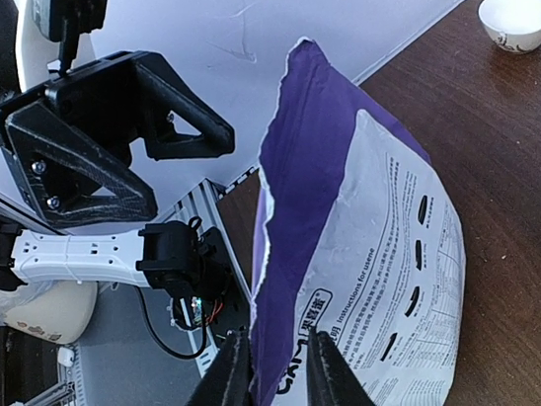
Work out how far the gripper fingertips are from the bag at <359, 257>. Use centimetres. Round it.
7 centimetres.
